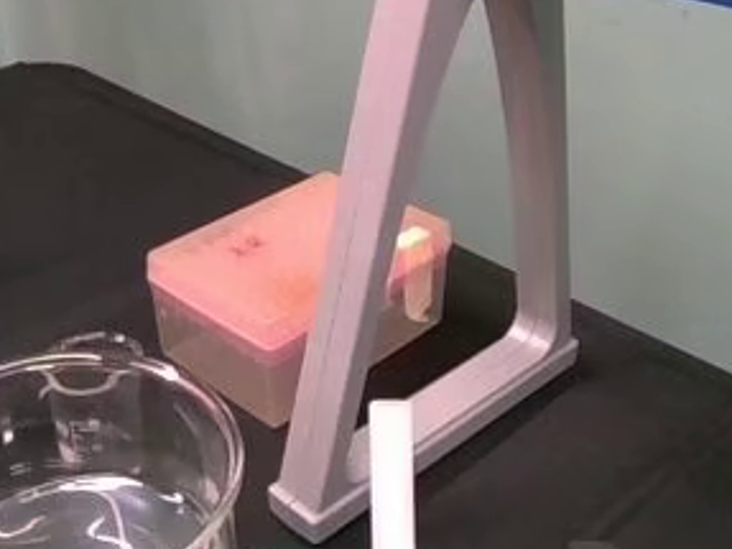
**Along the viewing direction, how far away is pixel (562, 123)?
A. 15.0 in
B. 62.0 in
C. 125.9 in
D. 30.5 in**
A

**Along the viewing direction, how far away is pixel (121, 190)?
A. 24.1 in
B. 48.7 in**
A

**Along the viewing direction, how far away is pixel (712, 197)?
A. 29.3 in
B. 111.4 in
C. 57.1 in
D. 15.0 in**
A

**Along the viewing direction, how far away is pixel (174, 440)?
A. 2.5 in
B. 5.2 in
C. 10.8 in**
C

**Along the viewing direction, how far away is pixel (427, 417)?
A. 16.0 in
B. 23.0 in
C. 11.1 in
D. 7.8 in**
A

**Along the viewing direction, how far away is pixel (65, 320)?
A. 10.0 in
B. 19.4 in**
B

